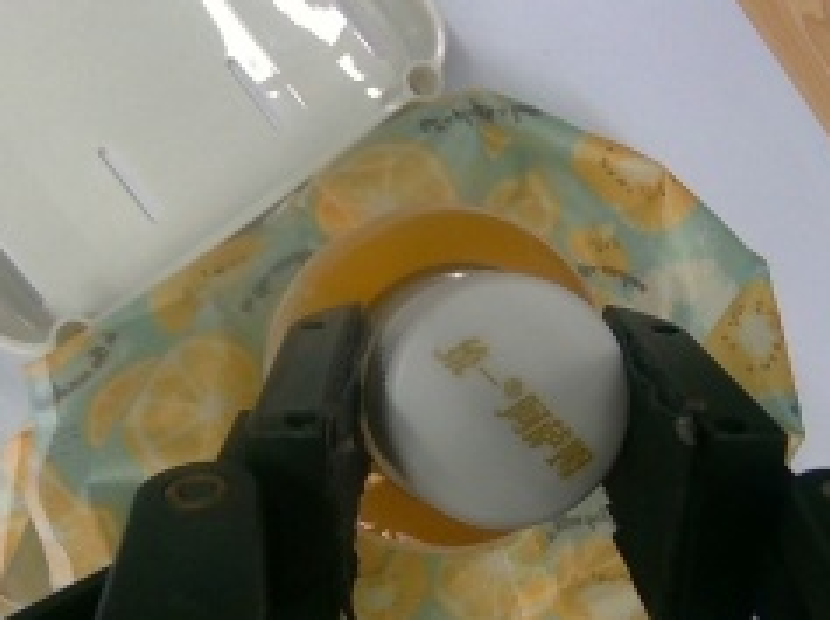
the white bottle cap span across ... 3 centimeters.
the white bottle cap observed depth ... 9 centimeters.
